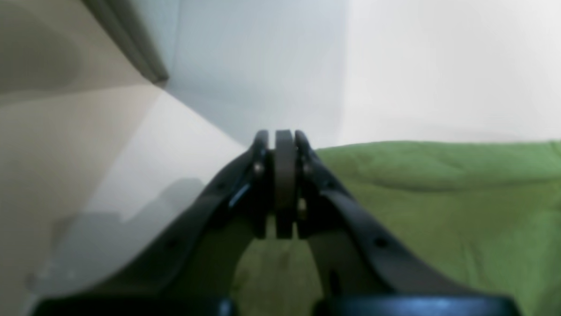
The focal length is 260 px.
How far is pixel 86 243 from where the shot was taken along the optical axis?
23.8 cm

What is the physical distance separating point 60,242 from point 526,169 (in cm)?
48.7

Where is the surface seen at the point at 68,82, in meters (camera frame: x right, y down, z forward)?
(-0.213, -0.075, 0.252)

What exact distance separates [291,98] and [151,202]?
0.572 feet

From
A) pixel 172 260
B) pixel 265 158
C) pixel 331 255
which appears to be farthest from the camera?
pixel 265 158

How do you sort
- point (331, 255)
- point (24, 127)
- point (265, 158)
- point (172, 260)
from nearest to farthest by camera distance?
point (172, 260) → point (331, 255) → point (265, 158) → point (24, 127)

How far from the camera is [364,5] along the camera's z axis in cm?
28.7

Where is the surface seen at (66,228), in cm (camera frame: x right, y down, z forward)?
(-20.3, 6.7, 23.8)

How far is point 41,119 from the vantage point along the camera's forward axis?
9.68 inches

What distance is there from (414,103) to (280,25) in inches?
6.66

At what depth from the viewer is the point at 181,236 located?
6.4 cm

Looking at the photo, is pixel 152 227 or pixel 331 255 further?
pixel 152 227

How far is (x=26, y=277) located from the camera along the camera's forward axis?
0.756ft

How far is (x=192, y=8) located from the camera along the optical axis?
0.888 ft

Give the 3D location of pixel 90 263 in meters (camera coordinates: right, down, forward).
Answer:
(-0.179, 0.100, 0.236)

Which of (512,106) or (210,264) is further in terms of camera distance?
(512,106)

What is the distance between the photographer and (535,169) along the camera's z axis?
0.921 feet

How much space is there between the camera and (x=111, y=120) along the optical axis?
0.252 metres

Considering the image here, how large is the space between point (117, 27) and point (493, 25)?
389 millimetres

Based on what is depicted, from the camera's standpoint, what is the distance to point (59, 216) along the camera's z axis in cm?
23.8

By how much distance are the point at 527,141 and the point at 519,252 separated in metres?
0.125

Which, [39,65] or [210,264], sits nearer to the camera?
[210,264]

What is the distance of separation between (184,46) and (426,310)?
0.293 metres
